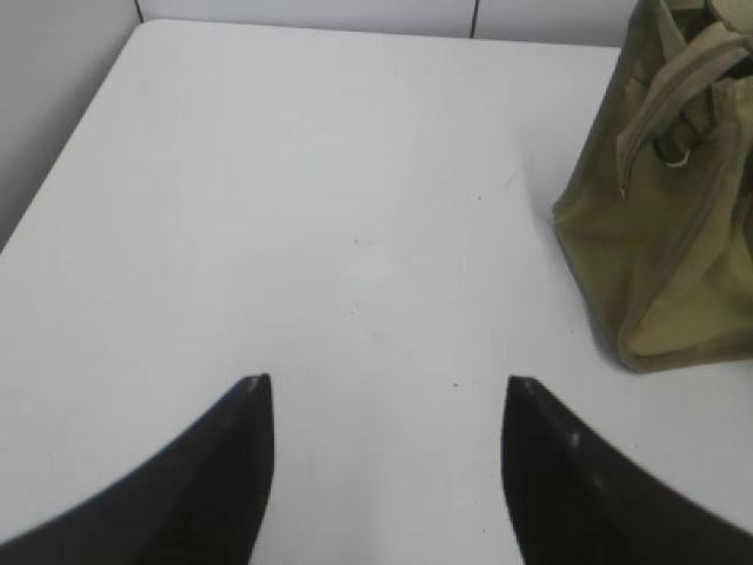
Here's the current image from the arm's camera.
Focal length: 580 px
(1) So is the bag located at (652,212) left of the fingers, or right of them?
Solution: Going by the photo, right.
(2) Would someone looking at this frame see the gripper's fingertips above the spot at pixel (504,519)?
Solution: Yes.
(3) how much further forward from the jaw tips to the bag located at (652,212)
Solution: I'd say 10.3 in.
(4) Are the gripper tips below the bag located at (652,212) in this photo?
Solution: Yes.
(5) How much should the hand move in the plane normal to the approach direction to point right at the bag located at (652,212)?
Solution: It's 6.8 in to the right and 1.2 in down.
